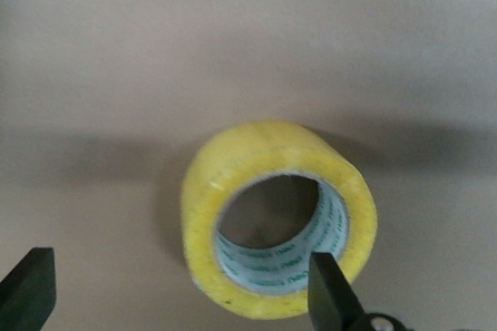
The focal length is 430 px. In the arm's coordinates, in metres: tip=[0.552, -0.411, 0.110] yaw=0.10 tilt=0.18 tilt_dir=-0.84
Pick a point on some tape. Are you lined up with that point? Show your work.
Tape: at (256, 282)
Where the gripper would land: (174, 168)
Gap right in the picture: about 0.045 m
Gap up in the picture: about -0.059 m
Picture right, in the arm's axes = (cos(yaw), sin(yaw)) = (cos(0.10), sin(0.10)) = (0.995, 0.100)
Picture up, in the arm's axes = (-sin(yaw), cos(yaw)) = (-0.100, 0.995)
Move = gap right * picture right + gap up * picture up = 0.045 * (0.995, 0.100) + (-0.059) * (-0.100, 0.995) = (0.051, -0.054) m
New position = tip + move = (0.552, -0.411) + (0.051, -0.054) = (0.603, -0.465) m
Distance to move = sqrt(0.051^2 + (-0.054)^2) = 0.074 m
Lined up (within 0.02 m)? 0.074 >= 0.02, so no
